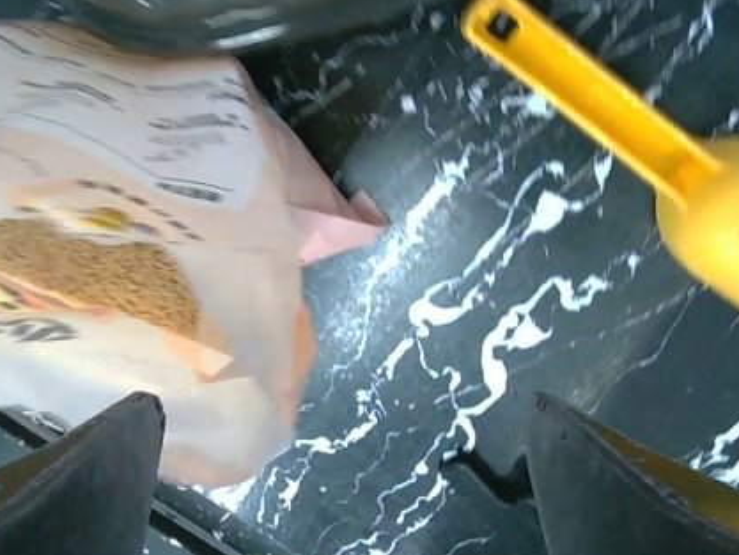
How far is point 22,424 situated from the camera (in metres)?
0.428

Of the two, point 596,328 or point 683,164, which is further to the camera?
point 596,328

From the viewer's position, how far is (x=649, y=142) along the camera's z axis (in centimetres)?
29.0

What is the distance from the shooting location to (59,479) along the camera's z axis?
0.094 meters

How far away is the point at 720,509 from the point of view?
83mm

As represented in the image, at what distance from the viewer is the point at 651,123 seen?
28.5cm

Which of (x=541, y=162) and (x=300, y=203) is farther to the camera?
(x=541, y=162)

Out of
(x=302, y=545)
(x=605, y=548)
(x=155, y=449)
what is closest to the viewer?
(x=605, y=548)

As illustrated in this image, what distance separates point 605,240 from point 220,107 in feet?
0.609

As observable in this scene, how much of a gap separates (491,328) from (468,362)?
22mm

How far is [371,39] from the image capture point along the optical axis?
0.311 meters

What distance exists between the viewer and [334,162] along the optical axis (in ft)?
1.089

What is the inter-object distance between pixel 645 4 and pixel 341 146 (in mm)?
141

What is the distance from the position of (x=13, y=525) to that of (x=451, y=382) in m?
0.293

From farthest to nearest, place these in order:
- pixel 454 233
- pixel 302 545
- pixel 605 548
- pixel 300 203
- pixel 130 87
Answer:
pixel 302 545 > pixel 454 233 > pixel 300 203 > pixel 130 87 > pixel 605 548

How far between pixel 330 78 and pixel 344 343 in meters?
0.131

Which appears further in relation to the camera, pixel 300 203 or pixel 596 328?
pixel 596 328

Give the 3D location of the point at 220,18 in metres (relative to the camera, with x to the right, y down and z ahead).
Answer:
(-0.051, -0.088, 0.239)

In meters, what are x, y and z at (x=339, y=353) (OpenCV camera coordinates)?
(-0.016, 0.040, 0.365)

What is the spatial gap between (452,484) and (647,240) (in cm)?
16.3

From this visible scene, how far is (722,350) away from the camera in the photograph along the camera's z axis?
331 mm

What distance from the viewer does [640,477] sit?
0.310 ft

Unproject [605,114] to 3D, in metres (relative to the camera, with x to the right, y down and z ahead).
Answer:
(0.096, -0.066, 0.290)
